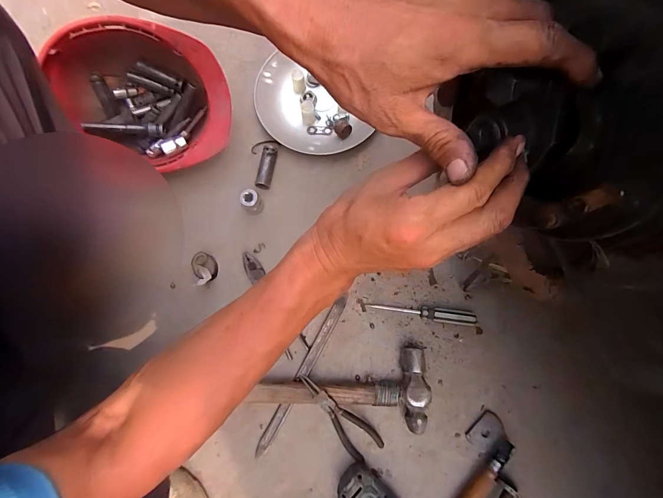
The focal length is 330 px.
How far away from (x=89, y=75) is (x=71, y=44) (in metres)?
0.065

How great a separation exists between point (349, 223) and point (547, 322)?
486 millimetres

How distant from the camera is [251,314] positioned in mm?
267

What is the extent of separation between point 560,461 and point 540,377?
0.409 ft

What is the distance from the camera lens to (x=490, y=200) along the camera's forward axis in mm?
216

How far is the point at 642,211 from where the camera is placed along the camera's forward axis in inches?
8.34

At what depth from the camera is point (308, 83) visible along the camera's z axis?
64.9cm

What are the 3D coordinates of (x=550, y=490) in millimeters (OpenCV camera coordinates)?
(336, 371, 513)

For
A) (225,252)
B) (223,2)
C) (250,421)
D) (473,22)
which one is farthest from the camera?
(225,252)

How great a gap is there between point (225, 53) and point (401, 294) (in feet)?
1.953

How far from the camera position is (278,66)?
2.130ft

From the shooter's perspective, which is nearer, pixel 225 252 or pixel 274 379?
pixel 274 379

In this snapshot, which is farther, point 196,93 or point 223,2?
point 196,93

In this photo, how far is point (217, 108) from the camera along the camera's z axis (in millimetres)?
537

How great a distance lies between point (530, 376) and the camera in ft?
1.801

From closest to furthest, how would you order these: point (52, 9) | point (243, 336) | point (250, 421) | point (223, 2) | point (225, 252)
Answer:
point (223, 2) → point (243, 336) → point (250, 421) → point (225, 252) → point (52, 9)

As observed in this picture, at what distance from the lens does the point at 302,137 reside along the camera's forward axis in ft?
2.062

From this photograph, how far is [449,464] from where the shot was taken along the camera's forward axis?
522 mm

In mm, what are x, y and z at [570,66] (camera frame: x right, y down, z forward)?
(129, -99, 180)

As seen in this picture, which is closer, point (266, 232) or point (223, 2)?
point (223, 2)

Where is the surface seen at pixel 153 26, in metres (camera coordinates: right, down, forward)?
(-0.260, -0.325, 0.487)

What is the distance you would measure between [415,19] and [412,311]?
46.0 centimetres

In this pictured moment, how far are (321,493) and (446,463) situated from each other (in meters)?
0.203
